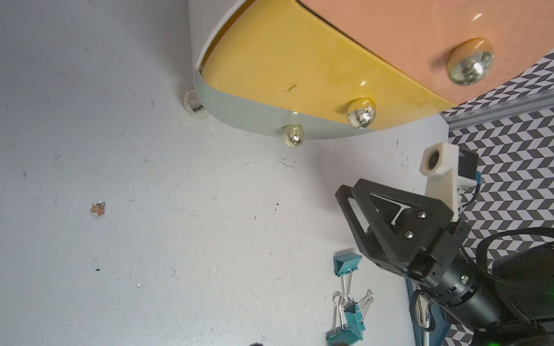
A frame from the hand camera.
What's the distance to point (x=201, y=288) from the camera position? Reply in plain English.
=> 247mm.
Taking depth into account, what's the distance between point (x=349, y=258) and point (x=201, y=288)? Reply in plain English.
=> roughly 239mm
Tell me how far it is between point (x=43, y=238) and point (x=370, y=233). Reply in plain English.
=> Roughly 293mm in a straight line.
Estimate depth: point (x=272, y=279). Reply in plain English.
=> I'd estimate 303mm.
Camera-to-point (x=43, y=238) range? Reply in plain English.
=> Roughly 182mm.
